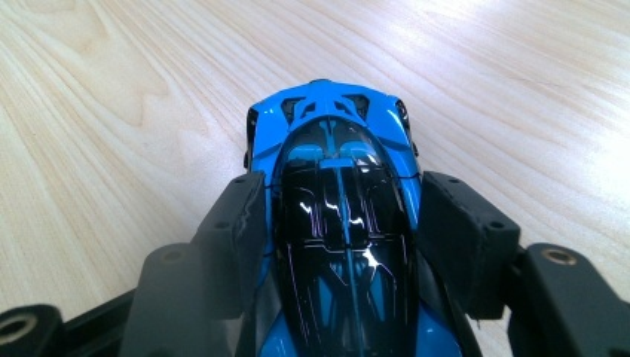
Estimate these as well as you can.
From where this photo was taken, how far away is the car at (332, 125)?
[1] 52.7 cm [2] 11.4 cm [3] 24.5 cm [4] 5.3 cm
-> 2
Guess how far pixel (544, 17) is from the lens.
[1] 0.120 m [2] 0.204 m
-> 2
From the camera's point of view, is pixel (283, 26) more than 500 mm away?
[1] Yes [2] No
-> 2
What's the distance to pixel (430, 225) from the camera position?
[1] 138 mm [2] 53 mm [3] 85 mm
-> 3
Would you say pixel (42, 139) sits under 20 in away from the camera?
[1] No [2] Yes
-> 2
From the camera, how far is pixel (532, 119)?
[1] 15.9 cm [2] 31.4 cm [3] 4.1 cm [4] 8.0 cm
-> 1
